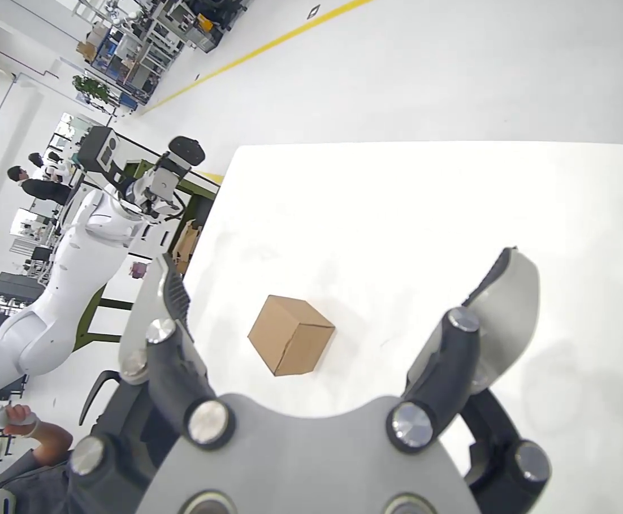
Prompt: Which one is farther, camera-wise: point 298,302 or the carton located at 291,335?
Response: point 298,302

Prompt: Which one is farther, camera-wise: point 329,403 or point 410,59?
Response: point 410,59

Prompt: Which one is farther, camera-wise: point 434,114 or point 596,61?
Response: point 434,114

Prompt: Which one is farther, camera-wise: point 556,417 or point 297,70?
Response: point 297,70

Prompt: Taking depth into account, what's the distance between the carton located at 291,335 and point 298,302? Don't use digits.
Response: eight centimetres

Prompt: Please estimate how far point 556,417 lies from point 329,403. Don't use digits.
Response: twenty-seven centimetres

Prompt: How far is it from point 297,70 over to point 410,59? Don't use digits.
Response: one hundred centimetres

